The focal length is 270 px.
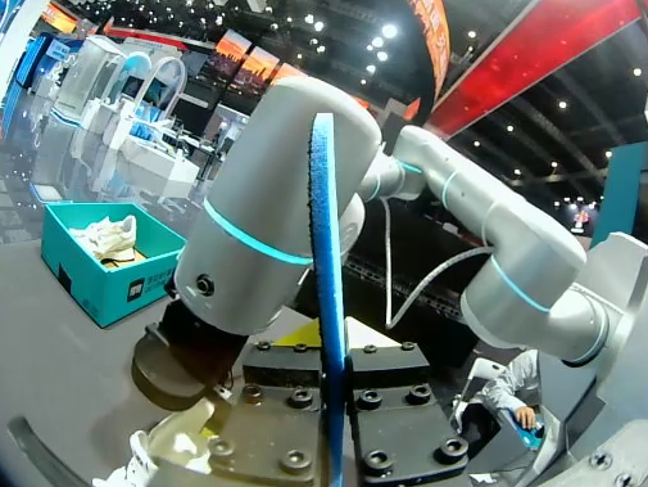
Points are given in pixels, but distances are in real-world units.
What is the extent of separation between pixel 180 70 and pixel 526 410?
6.394 m

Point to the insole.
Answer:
[322,300]

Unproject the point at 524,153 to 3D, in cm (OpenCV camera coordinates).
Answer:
(458.0, -199.5, 474.9)

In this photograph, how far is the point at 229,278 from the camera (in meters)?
0.172

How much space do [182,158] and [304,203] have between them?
4922 millimetres

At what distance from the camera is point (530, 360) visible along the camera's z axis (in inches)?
37.61

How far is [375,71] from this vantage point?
490.1 centimetres

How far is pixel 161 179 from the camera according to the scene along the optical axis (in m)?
3.851

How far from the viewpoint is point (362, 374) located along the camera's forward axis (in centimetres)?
7.8

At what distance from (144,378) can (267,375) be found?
0.158m

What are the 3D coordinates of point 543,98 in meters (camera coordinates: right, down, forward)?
(3.789, -2.466, 3.051)

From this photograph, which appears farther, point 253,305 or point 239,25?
point 239,25

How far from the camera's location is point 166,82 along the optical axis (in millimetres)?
4006

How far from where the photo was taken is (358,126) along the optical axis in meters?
0.160

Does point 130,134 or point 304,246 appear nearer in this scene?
point 304,246

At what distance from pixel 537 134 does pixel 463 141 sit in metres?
1.996

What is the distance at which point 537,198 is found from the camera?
548.9 centimetres

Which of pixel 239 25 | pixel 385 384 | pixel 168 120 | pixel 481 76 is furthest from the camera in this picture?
pixel 239 25
